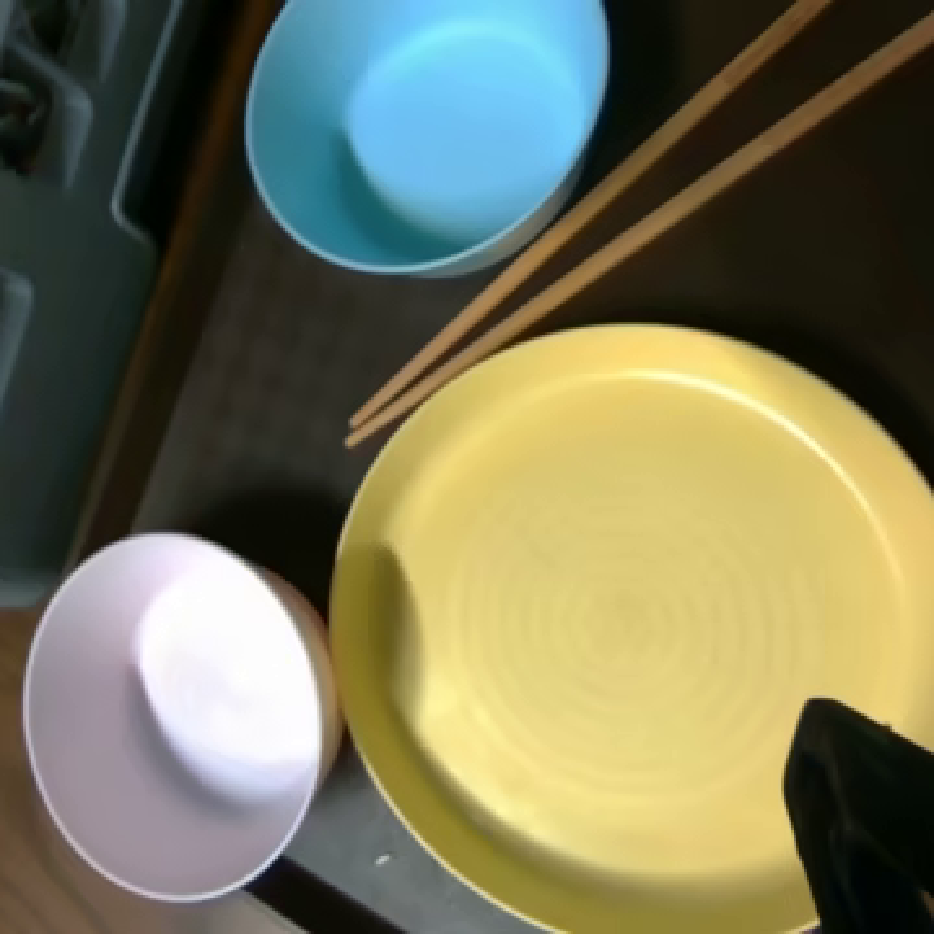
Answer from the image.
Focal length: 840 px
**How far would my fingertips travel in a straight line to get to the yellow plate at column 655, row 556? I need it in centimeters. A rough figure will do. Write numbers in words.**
twenty centimetres

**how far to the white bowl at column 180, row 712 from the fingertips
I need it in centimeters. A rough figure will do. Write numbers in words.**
twenty-five centimetres

